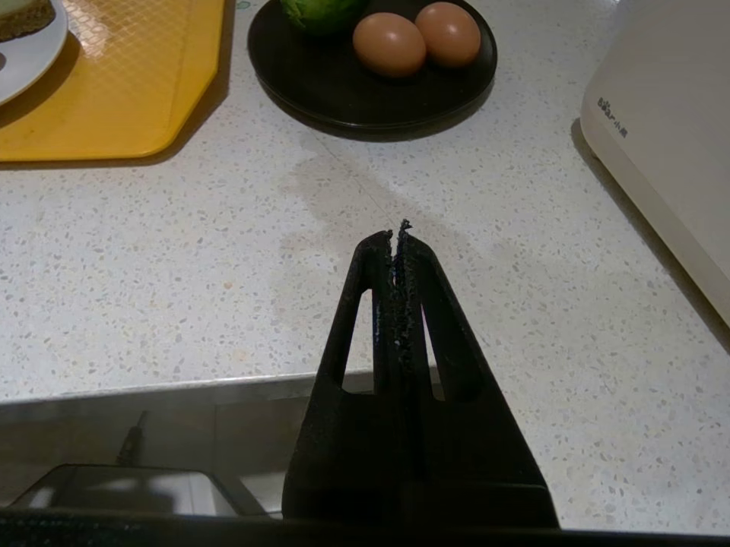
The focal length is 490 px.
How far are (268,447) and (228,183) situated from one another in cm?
18.1

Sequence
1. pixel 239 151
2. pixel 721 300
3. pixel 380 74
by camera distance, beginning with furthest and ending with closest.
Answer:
pixel 380 74 → pixel 239 151 → pixel 721 300

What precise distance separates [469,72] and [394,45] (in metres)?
0.068

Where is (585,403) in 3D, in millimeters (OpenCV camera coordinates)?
(128, 76, 291)

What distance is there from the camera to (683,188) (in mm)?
309

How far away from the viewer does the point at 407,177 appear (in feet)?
1.183

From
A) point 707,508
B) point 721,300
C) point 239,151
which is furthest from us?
point 239,151

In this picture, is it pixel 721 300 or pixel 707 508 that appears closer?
pixel 707 508

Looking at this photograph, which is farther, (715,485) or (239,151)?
(239,151)

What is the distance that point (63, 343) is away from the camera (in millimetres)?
277

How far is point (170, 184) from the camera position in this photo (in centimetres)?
34.0

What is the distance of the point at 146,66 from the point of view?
397 mm

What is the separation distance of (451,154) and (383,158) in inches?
2.04

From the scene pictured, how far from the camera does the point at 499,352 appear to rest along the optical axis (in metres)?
0.301

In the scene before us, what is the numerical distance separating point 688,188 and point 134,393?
1.141ft

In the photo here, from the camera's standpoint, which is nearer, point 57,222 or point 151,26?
point 57,222

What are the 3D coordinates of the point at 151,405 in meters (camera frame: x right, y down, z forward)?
(-0.123, 0.076, 0.278)

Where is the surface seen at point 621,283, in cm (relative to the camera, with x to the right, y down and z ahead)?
(17.1, 0.7, 33.4)

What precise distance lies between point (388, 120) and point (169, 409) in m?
0.250

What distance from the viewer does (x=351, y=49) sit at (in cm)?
41.8

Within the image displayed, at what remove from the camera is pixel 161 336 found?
28.4 cm

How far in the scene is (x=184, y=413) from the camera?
0.929 ft
